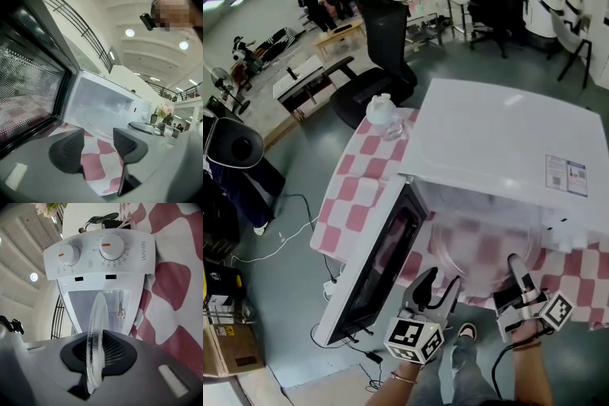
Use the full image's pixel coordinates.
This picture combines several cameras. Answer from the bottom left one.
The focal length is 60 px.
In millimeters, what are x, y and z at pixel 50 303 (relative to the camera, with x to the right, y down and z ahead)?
(-3031, -47, 2959)

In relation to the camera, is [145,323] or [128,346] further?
[145,323]

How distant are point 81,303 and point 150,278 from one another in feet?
0.74

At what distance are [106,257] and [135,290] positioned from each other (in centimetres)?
10.2

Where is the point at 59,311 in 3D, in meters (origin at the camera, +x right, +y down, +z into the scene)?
(-2.167, 0.367, 2.752)

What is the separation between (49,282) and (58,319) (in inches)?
116.79

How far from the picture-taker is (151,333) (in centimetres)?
10.8

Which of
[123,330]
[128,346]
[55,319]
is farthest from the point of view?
[55,319]

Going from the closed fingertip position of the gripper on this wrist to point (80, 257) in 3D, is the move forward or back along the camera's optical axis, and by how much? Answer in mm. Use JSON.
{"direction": "back", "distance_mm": 21}

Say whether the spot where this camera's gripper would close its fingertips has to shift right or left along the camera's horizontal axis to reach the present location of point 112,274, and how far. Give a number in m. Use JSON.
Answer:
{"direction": "right", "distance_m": 0.030}

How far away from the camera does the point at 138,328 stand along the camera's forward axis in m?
0.17

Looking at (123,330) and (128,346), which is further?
(123,330)

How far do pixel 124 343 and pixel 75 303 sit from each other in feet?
0.57

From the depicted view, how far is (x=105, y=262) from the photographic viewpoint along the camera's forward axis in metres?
0.09

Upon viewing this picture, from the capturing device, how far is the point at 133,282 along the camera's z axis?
12.6 centimetres

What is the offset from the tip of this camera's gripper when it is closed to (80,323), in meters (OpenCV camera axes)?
(-0.075, 0.021, 0.109)

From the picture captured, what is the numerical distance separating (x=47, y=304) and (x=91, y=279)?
429.4 cm

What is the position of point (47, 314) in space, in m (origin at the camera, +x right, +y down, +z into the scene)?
(-3.134, 0.576, 2.780)

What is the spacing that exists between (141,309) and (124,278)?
0.11 m

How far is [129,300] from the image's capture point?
0.15m

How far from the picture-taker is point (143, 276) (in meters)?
0.11

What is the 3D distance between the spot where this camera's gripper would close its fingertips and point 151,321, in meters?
0.12

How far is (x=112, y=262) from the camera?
3.43 inches

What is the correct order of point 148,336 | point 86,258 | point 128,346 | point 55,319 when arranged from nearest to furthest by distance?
point 128,346 < point 86,258 < point 148,336 < point 55,319

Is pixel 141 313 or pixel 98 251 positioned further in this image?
pixel 141 313

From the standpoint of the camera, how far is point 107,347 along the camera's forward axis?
8.9 centimetres

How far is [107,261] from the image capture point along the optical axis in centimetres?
8.7
